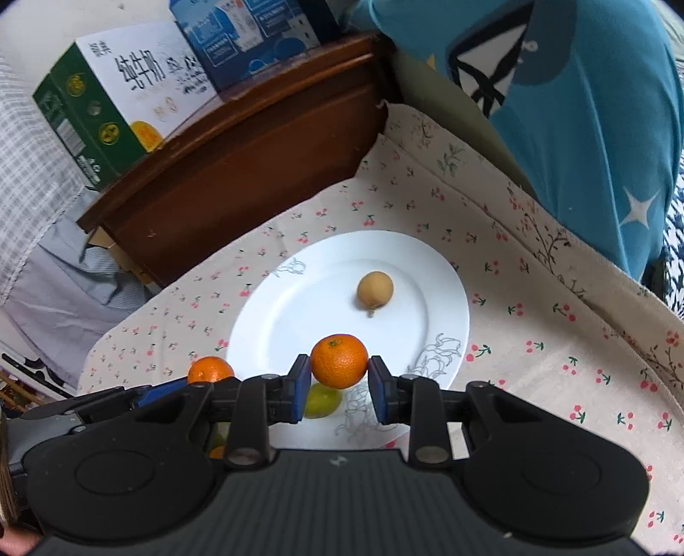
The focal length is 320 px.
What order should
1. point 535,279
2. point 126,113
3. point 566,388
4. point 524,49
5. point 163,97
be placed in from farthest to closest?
1. point 163,97
2. point 126,113
3. point 535,279
4. point 566,388
5. point 524,49

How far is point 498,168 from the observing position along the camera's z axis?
0.602 ft

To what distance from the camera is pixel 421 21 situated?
0.571ft

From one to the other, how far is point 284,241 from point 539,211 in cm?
27.6

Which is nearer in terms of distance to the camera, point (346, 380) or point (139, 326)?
point (346, 380)

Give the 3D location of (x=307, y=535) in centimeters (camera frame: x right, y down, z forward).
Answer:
(-0.5, 3.7, 3.7)

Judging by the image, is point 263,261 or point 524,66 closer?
point 524,66

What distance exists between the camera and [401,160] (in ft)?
1.026

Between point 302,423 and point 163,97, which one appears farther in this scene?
point 163,97

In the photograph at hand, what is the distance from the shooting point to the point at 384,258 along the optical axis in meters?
0.278

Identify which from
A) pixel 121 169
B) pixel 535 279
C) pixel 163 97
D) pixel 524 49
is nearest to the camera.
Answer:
pixel 524 49

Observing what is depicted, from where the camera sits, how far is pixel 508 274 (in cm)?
21.7

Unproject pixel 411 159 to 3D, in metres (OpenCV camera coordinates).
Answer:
(0.074, -0.128, 0.296)

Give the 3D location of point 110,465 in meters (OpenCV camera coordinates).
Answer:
(-0.045, 0.035, 0.044)

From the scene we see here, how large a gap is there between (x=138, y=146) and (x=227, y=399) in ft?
1.204

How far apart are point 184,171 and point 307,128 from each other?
0.166 meters

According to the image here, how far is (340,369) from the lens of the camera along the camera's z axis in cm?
14.2

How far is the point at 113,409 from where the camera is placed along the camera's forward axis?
0.171 metres

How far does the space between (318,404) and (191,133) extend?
319mm

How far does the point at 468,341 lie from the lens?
20.9cm

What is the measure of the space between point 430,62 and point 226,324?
0.314m

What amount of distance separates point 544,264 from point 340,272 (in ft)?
0.577

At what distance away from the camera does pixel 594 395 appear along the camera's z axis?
0.142 meters
